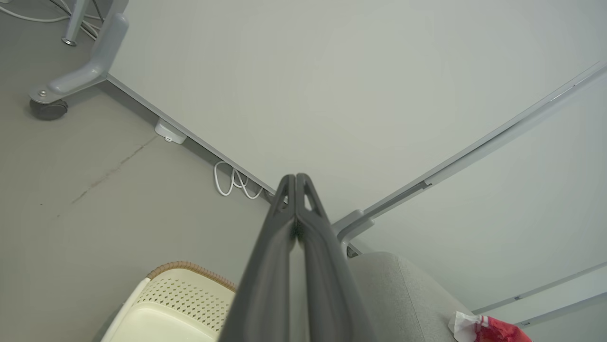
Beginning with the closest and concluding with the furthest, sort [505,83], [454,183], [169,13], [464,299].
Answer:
[169,13] → [505,83] → [454,183] → [464,299]

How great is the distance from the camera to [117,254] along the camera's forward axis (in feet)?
1.536

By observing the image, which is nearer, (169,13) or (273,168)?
(169,13)

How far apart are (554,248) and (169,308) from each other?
1570mm

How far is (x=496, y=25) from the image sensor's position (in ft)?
1.833

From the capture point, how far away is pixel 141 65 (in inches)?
24.42

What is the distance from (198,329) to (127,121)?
60.2 cm

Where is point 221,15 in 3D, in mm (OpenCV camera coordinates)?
(-202, -359, 555)

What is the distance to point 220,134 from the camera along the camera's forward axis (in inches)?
29.14

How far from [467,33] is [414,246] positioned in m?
0.861

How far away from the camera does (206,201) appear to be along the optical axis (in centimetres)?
71.8

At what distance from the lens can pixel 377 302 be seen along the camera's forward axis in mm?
564

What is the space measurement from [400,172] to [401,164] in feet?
0.115

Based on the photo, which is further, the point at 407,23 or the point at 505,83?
the point at 505,83

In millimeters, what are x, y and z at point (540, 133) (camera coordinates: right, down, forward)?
(766, -96, 717)

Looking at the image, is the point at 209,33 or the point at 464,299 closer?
the point at 209,33

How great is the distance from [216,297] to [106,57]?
26.38 inches

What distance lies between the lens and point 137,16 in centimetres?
55.4

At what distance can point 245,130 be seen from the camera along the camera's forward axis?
0.732m

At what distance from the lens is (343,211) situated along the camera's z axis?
93.6 centimetres

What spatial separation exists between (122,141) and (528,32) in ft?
3.674

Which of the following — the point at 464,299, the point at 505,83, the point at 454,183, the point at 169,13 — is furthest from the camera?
the point at 464,299

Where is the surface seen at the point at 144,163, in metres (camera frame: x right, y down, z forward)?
(-0.449, 0.002, 0.640)
